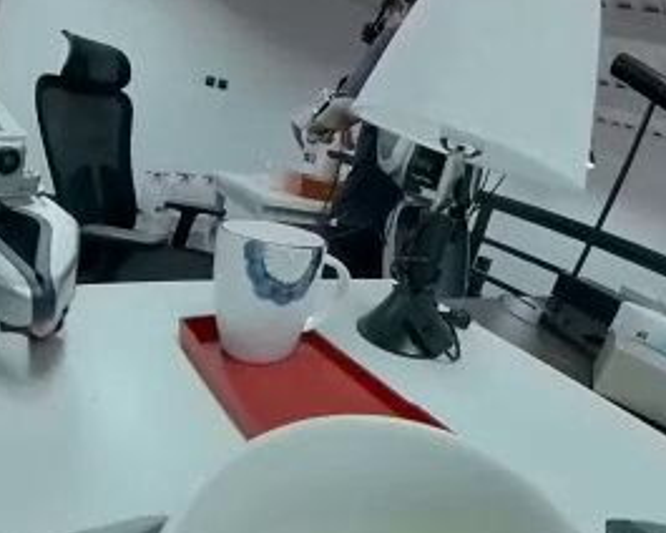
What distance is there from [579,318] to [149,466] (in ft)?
2.602

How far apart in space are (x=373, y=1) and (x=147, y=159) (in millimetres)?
2839

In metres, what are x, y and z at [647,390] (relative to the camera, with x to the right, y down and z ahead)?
(0.346, 0.126, 0.317)

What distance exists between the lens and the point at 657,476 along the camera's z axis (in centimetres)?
21.6

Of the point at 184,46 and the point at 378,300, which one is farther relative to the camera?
the point at 184,46

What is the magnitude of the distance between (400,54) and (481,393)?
0.293 m

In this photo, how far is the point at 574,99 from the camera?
0.237m

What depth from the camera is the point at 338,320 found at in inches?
15.90

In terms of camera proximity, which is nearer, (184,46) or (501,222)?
(184,46)

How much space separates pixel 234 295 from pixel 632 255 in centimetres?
153.2

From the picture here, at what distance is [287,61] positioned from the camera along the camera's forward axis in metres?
3.840

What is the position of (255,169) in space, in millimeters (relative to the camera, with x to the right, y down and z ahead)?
(-840, -1045, 4153)

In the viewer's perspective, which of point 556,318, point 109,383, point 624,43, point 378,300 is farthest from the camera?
point 624,43

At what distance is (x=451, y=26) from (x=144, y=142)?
3871mm

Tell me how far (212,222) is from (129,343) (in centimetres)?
153.8

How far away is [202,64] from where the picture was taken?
346.8 cm

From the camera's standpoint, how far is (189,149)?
12.287 feet

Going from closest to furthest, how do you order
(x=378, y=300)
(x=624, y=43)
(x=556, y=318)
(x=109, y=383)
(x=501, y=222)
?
(x=109, y=383), (x=378, y=300), (x=556, y=318), (x=624, y=43), (x=501, y=222)

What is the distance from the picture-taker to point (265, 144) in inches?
161.34

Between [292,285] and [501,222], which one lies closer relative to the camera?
[292,285]

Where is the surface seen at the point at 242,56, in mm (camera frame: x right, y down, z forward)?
(-905, -2051, 3614)

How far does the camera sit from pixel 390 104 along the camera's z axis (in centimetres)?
27.1

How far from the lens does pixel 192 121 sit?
3.646 metres
